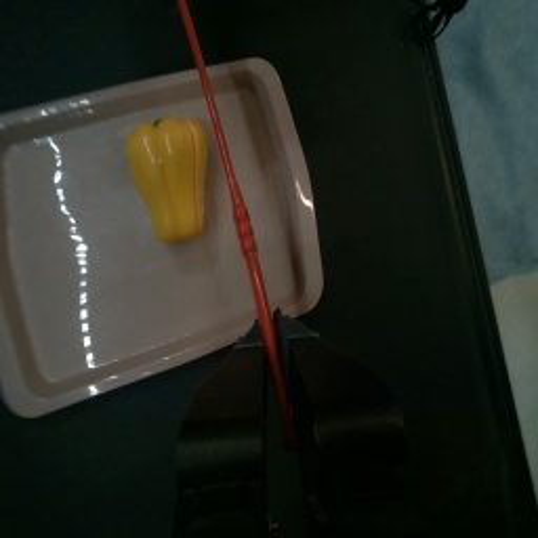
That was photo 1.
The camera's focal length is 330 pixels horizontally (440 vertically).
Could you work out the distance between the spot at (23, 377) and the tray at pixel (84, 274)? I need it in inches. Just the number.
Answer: 2.2
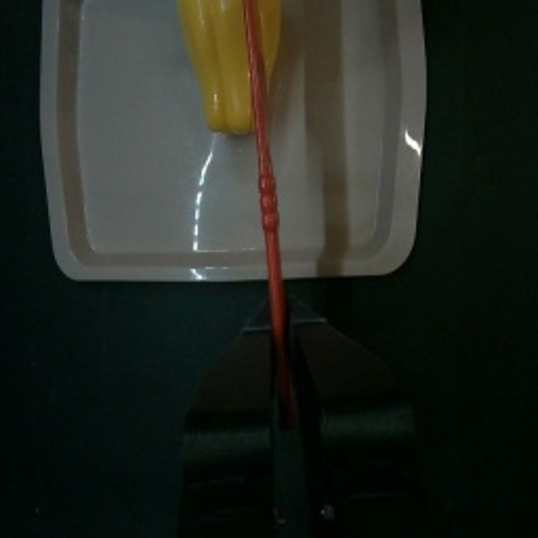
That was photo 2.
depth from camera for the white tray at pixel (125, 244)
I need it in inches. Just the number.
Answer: 7.7
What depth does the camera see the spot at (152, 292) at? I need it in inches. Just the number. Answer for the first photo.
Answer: 8.4
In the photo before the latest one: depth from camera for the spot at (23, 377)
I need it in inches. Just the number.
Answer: 7.6
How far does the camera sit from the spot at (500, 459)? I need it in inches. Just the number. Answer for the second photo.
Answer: 6.6
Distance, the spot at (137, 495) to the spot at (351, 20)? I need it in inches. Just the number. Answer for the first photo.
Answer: 11.7
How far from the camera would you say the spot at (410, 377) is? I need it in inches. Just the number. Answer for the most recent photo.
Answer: 6.8
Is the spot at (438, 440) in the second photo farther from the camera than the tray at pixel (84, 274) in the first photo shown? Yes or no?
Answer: No
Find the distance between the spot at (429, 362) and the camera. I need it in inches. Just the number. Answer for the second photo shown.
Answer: 6.7
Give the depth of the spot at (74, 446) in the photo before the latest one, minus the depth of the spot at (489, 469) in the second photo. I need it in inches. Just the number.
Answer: 1.2
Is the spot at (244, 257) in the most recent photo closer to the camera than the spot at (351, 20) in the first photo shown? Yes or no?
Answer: Yes
